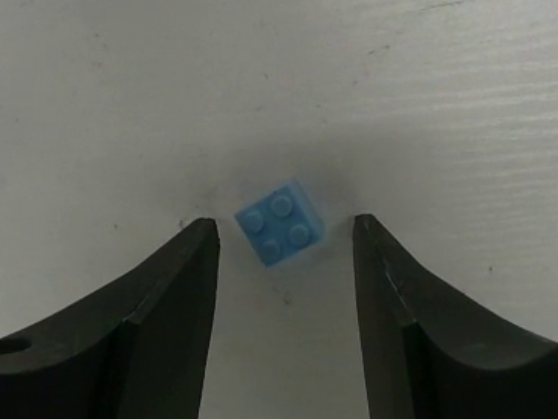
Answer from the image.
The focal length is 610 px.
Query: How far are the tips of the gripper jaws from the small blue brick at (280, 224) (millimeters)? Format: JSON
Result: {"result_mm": 4}
